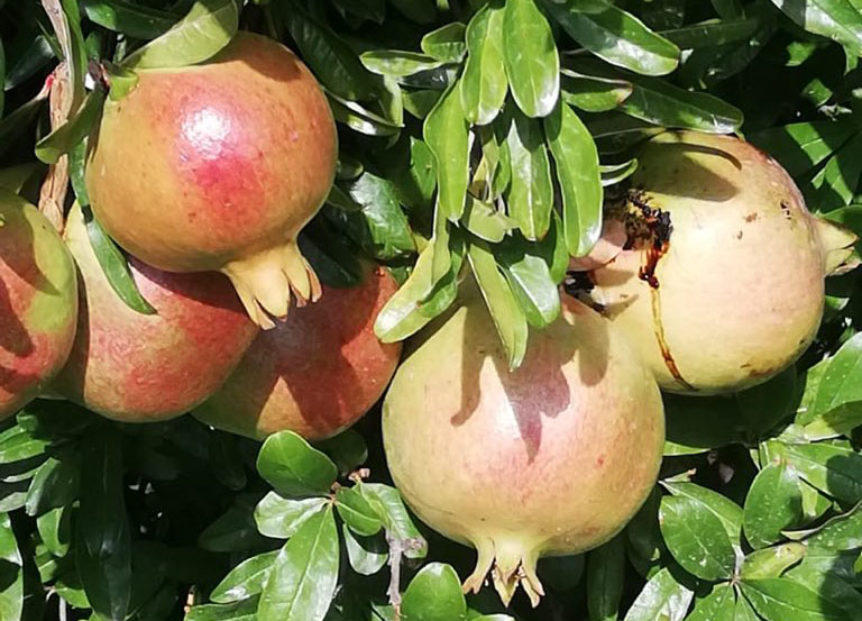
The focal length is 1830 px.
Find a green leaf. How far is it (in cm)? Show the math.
Location: (103, 526)
Endpoints: (99, 427), (108, 618)
Size in pixels = sqrt((108 - 99)**2 + (618 - 427)**2) = 191 px
Physical size ~ 7.1 cm
Distance from the camera = focal length * physical size / size in pixels = 1830 * 7.1 / 191 = 68.0 cm
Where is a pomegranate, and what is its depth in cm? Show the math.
Location: (524, 438)
Endpoints: (383, 438), (663, 438)
Size in pixels = 663 - 383 = 280 px
Physical size ~ 8.6 cm
Distance from the camera = focal length * physical size / size in pixels = 1830 * 8.6 / 280 = 56.2 cm
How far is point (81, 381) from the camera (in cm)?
54.2
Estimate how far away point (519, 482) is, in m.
0.553
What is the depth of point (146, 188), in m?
0.491
